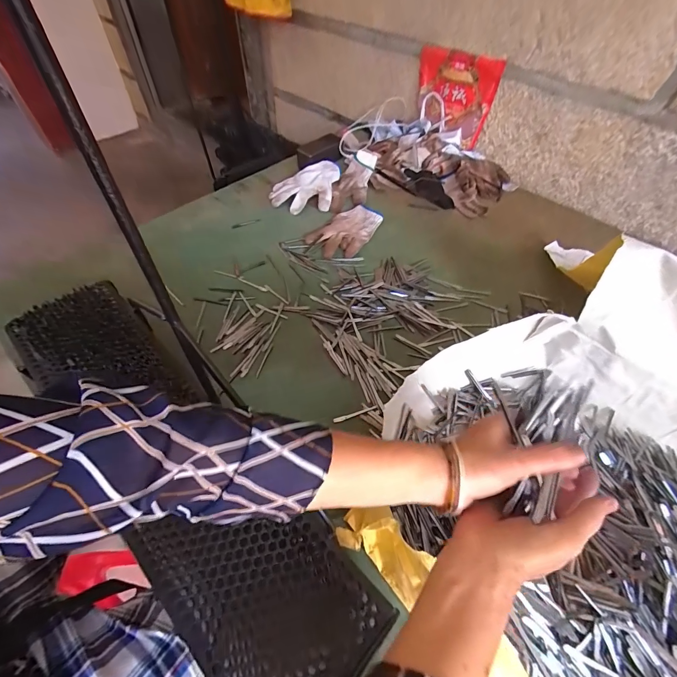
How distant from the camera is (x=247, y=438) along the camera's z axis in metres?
0.246

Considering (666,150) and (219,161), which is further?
(219,161)

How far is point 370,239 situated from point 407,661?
67.0 centimetres

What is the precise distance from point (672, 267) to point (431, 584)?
1.530 feet

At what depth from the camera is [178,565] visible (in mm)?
330

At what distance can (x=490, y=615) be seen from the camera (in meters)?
0.240

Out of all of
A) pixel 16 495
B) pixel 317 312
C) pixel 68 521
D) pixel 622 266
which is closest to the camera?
pixel 16 495

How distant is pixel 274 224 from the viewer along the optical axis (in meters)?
0.758

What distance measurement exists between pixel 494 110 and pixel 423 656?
3.357 ft

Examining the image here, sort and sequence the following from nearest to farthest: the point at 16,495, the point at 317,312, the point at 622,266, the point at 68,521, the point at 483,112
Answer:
the point at 16,495 < the point at 68,521 < the point at 622,266 < the point at 317,312 < the point at 483,112

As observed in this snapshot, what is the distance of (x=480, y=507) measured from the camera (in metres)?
0.295

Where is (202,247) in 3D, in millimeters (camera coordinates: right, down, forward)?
(-296, -198, 743)

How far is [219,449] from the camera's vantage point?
9.41 inches

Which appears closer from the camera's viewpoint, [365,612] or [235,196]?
[365,612]

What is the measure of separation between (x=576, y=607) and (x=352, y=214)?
73.6cm

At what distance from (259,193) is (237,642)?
85.1 centimetres

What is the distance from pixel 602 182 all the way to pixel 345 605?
959 mm

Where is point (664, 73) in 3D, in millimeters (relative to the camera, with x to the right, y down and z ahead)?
(586, -478, 614)

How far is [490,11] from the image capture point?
0.722 metres

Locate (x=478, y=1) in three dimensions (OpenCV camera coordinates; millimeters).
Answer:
(299, -724, 732)

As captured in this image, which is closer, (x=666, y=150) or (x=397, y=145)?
(x=666, y=150)

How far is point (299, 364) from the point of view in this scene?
21.48 inches

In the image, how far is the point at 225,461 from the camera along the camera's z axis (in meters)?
0.240
